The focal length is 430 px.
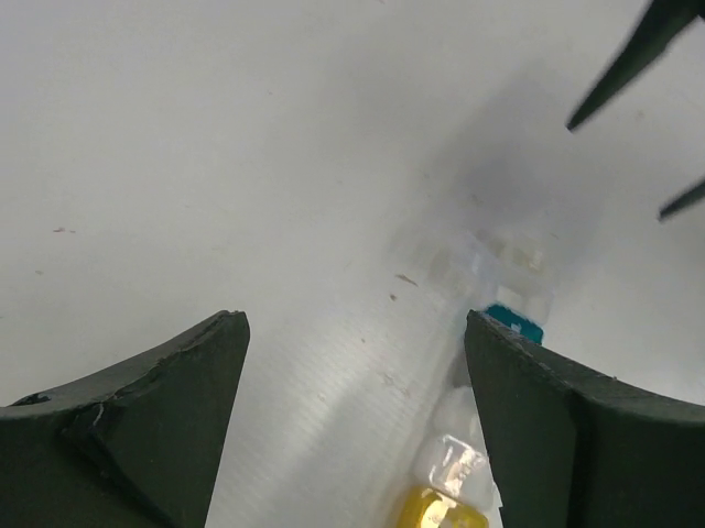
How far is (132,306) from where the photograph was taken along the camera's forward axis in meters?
0.250

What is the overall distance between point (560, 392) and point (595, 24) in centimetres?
48.4

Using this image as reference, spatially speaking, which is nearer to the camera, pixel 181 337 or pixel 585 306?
pixel 181 337

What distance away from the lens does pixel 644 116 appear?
0.394 m

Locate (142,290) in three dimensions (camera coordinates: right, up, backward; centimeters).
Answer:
(-12.5, -1.3, -25.4)

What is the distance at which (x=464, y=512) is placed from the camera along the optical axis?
22.2 centimetres

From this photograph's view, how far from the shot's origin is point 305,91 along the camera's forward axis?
0.329 metres

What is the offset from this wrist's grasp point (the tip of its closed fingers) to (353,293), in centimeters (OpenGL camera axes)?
(0.0, 0.2, -13.0)

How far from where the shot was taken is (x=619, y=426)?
0.061m

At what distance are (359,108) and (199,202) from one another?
0.143 m

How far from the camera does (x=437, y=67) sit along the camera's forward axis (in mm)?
365

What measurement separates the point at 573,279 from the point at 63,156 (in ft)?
1.178

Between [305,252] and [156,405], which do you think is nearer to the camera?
[156,405]

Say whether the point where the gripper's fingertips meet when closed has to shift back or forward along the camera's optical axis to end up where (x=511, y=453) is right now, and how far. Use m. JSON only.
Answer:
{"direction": "back", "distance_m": 0.045}

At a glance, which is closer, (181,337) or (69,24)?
(181,337)

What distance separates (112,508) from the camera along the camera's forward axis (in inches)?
2.91

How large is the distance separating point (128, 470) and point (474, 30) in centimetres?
43.2

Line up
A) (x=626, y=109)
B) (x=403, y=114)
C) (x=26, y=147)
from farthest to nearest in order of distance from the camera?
(x=626, y=109) → (x=403, y=114) → (x=26, y=147)

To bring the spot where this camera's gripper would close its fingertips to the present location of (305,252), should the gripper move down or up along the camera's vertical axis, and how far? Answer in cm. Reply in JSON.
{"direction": "up", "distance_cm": 2.8}

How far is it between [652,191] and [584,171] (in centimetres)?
6.4

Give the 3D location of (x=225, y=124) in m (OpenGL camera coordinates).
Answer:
(-0.091, 0.102, -0.306)

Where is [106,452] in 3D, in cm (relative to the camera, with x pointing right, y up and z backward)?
(-4.0, -3.0, -6.9)

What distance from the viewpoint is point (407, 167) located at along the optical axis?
0.322 m

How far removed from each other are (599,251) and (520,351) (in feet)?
0.895

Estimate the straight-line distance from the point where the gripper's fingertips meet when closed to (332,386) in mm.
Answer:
119

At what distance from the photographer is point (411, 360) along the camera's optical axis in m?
0.270

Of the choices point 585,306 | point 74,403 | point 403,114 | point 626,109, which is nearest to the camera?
point 74,403
